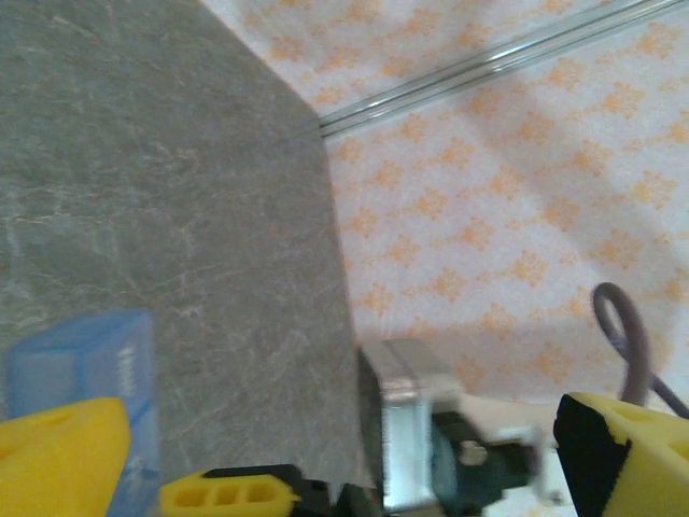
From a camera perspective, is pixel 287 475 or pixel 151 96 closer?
pixel 287 475

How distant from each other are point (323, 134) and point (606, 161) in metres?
0.469

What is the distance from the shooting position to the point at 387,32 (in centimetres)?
61.4

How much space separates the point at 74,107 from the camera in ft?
1.022

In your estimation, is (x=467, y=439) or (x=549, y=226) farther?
(x=549, y=226)

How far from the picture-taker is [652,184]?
592mm

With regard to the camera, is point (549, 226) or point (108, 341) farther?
point (549, 226)

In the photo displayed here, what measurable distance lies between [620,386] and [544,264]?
0.193m

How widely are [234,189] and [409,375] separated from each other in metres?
0.397

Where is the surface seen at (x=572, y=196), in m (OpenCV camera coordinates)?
(0.350, -0.094, 0.632)

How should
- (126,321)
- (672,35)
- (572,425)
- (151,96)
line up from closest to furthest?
1. (572,425)
2. (126,321)
3. (151,96)
4. (672,35)

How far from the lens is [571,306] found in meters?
0.615

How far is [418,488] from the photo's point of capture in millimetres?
119

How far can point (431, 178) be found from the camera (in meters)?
0.725

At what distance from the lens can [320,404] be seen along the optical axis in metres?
0.538

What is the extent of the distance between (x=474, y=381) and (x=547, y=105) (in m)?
0.449

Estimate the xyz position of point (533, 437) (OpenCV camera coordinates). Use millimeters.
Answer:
(50, 46, 107)

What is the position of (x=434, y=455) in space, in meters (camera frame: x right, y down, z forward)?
(0.026, 0.053, 0.114)

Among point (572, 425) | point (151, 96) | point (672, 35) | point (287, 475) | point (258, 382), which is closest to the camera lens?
point (572, 425)

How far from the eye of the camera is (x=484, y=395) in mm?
648

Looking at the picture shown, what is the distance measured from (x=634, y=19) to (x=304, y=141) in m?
0.520

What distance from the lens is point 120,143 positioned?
0.342 meters

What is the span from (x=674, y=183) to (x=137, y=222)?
677 millimetres
